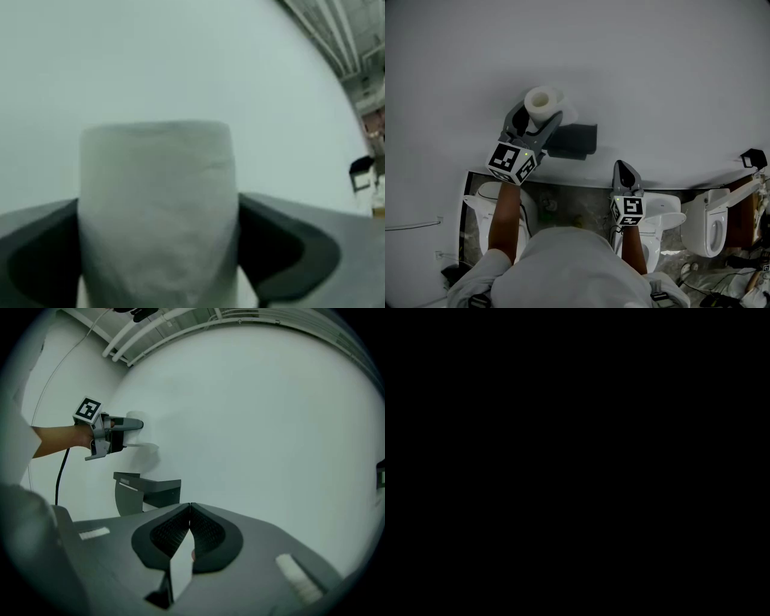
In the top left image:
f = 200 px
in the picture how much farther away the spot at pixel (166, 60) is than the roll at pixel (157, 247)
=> Approx. 6.5 inches
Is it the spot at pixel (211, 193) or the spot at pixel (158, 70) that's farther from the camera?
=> The spot at pixel (158, 70)
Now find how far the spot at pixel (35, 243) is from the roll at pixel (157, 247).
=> Approx. 2.0 inches
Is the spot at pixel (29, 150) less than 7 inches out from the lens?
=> Yep
